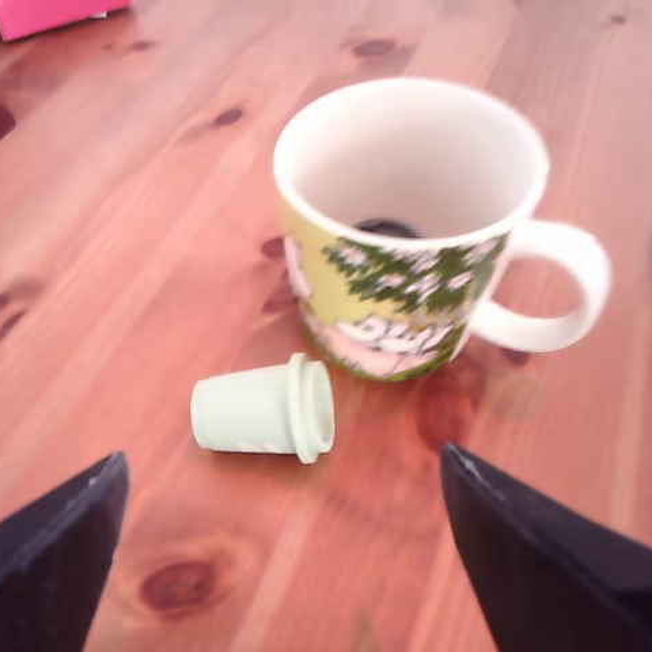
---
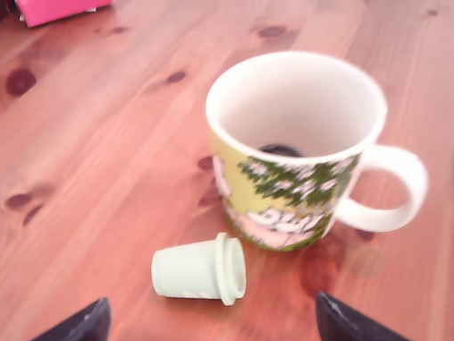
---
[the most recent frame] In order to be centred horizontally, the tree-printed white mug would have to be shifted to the left.
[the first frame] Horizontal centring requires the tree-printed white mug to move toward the left.
